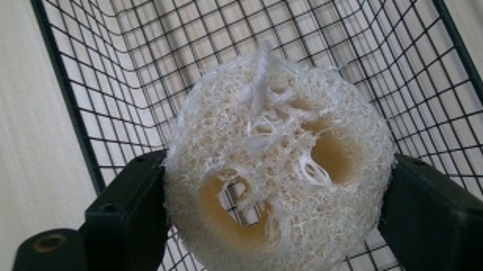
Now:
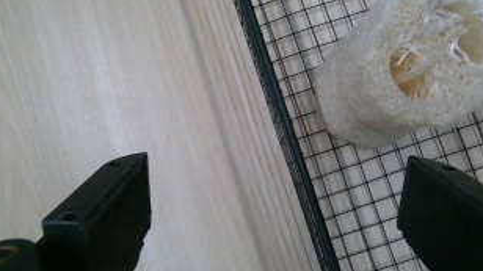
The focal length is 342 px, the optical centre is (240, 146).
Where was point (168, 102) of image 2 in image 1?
[77, 186]
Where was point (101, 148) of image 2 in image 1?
[18, 236]
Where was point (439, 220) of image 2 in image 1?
on the gripper
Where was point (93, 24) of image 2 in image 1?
[1, 110]
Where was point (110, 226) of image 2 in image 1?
on the gripper
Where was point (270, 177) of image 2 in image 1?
[181, 259]
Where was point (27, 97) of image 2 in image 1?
out of view
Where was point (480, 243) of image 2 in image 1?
on the gripper
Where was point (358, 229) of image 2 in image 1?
out of view
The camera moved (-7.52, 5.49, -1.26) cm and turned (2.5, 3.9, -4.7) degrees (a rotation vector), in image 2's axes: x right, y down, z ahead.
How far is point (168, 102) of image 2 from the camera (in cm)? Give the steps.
Same point in image 1: (77, 186)
Lens distortion: small
With the camera's turn undone = (77, 186) rotated by (-2.5, -3.9, 4.7) degrees = (43, 188)
Shift in x = 43 - 168 = -125 px
Pixels from centre = 43 - 240 = -197 px
Depth = (focal length · move right - pixels from centre · move ahead) / shift = (342 · (-7.52) - (-197) · (-1.26)) / (-125) = (-2571.84 - 248.22) / (-125) = -2820.06 / (-125) = 22.6 cm
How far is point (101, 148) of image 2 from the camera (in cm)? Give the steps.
Same point in image 1: (18, 236)
Lens distortion: small
With the camera's turn undone = (18, 236) rotated by (-2.5, -3.9, 4.7) degrees = (-27, 236)
Shift in x = -27 - 101 = -128 px
Pixels from centre = -27 - 240 = -267 px
Depth = (focal length · move right - pixels from centre · move ahead) / shift = (342 · (-7.52) - (-267) · (-1.26)) / (-128) = (-2571.84 - 336.42) / (-128) = -2908.26 / (-128) = 22.7 cm
